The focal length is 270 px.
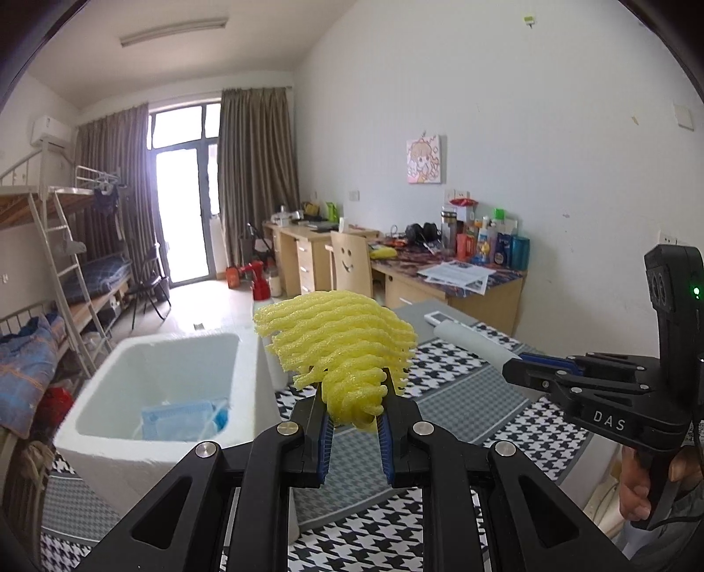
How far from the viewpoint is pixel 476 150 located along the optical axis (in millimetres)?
1117

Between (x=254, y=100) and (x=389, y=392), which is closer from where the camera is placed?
(x=389, y=392)

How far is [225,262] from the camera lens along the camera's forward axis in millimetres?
3587

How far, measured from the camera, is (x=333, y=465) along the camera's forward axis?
282 mm

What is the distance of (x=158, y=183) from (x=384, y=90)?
3.160 meters

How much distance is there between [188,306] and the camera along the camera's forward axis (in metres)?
2.685

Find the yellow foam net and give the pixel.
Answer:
(339, 343)

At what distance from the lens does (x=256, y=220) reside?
136.42 inches

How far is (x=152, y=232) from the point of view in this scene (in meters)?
2.786

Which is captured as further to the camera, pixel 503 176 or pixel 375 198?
pixel 375 198

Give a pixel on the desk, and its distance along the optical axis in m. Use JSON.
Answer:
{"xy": [462, 396], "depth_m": 0.381}

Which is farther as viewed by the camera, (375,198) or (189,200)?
(189,200)

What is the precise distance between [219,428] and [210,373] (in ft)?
0.322

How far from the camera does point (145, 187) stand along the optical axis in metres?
2.524

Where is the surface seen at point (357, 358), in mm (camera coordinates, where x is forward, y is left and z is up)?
(102, -1, -20)

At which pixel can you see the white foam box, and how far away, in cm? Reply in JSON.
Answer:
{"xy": [154, 396], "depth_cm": 24.1}

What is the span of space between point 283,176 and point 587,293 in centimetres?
371.8

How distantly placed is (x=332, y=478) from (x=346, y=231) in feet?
6.241

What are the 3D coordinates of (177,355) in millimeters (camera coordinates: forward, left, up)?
(242, 189, -52)

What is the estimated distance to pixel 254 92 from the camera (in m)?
2.751
